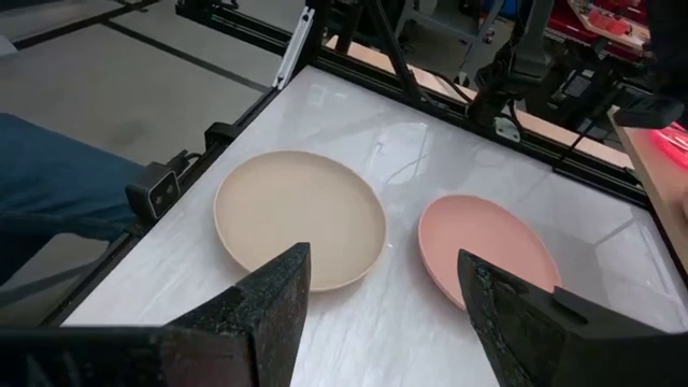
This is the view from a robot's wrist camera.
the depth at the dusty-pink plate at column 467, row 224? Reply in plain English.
I'd estimate 19.0 inches.

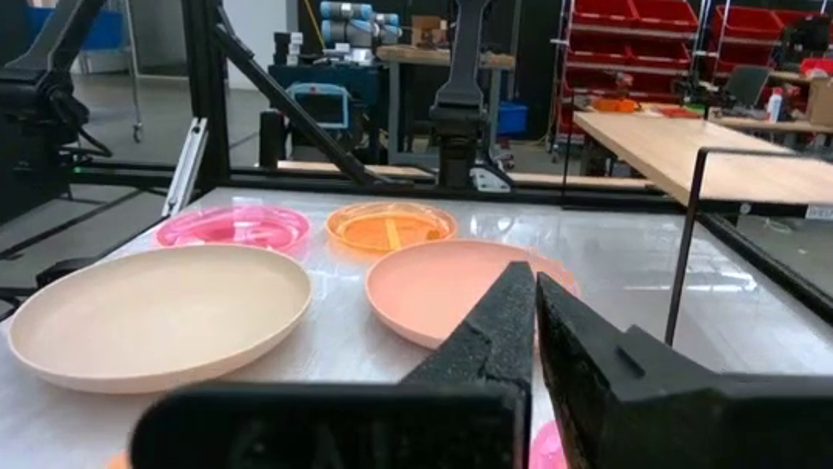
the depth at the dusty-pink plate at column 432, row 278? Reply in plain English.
I'd estimate 19.4 inches.

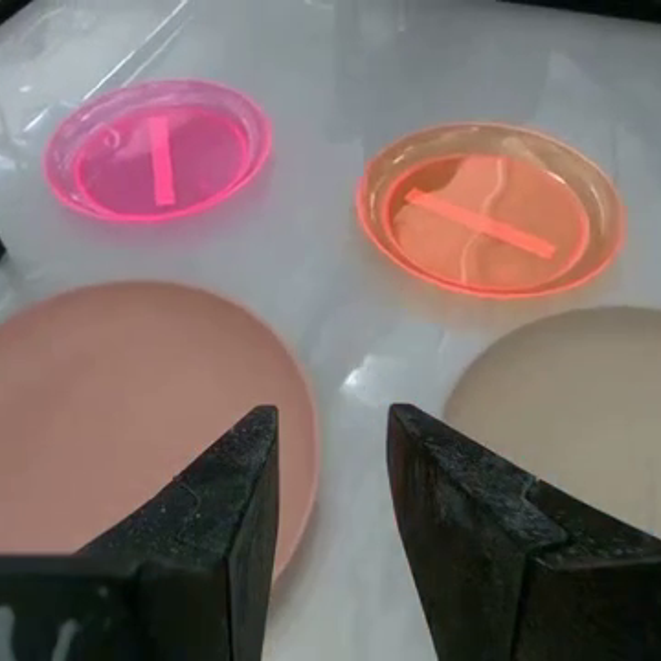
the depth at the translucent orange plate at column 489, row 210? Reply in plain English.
I'd estimate 14.7 inches.

